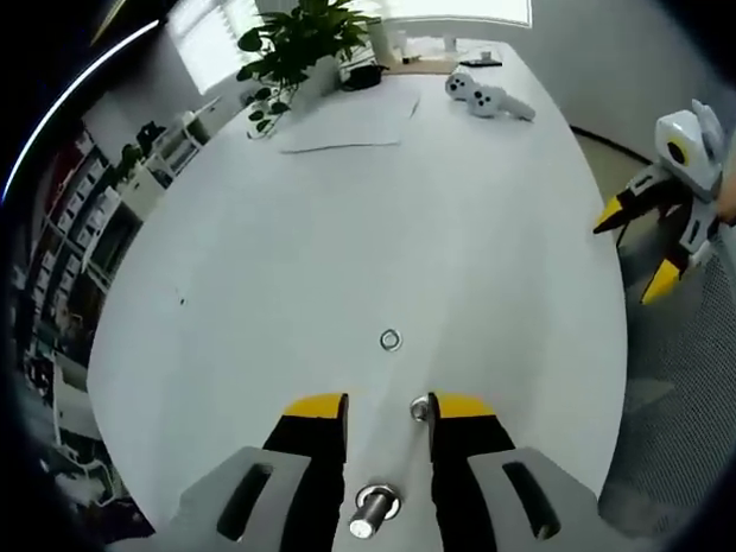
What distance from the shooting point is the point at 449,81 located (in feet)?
1.315

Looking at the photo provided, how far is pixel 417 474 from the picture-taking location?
0.515 feet

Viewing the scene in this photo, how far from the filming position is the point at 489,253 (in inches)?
9.29

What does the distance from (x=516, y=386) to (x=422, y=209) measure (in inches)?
8.50

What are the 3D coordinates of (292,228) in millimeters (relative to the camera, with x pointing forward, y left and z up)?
(326, 102, 64)

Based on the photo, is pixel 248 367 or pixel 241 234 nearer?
pixel 248 367

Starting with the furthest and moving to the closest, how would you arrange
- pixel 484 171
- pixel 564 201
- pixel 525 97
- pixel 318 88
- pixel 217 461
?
pixel 318 88 > pixel 525 97 > pixel 484 171 > pixel 564 201 > pixel 217 461

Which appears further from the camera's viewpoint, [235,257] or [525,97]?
[525,97]

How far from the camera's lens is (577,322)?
0.175 meters

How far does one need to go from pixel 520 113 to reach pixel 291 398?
1.856ft

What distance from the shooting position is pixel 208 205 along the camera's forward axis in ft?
1.478

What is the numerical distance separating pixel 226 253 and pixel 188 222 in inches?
9.00

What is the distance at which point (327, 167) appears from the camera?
0.380m

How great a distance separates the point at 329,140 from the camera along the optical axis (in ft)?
1.399

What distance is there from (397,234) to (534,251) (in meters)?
0.154

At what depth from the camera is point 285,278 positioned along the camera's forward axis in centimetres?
28.8

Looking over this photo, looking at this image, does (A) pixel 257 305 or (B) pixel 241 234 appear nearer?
(A) pixel 257 305

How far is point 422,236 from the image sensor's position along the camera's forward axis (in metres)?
0.266

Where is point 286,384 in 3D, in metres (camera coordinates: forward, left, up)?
(0.225, 0.082, -0.106)

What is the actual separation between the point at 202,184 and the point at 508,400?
75.5cm

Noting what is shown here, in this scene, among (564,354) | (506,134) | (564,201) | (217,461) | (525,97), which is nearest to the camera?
(564,354)

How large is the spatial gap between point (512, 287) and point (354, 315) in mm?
157

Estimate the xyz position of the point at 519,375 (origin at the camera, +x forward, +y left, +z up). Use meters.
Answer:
(0.174, -0.128, -0.085)
